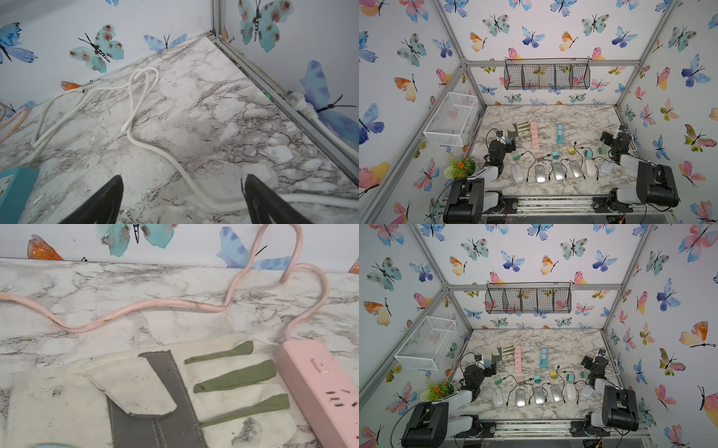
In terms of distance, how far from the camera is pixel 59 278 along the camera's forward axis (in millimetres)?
393

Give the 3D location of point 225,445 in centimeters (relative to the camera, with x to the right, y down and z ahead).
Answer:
(3.7, 8.4, 22.3)

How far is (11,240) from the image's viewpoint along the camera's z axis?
0.445m

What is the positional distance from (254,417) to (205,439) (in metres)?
0.046

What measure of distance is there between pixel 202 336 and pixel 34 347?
0.189 metres

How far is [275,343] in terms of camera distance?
1.122ft

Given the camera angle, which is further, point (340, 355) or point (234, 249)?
point (234, 249)

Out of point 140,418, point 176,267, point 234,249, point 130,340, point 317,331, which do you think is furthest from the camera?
point 234,249

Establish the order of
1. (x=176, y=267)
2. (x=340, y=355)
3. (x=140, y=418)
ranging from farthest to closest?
(x=176, y=267), (x=340, y=355), (x=140, y=418)

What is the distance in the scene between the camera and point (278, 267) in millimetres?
491

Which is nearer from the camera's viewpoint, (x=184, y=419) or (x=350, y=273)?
(x=184, y=419)

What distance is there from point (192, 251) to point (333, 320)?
23.1 cm

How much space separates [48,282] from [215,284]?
0.770 feet

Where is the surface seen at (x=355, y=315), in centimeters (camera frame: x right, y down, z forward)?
(23.1, -2.2, 41.0)

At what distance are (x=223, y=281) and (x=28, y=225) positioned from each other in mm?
310

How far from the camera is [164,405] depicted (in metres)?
0.243

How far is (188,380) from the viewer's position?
27.0 centimetres

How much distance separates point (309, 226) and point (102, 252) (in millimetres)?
326

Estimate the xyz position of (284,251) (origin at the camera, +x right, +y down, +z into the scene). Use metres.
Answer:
(0.167, -0.125, 0.505)

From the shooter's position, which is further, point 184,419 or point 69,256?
point 69,256

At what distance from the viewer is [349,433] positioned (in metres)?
0.221

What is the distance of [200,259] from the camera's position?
0.496 metres

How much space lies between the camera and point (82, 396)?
0.789ft
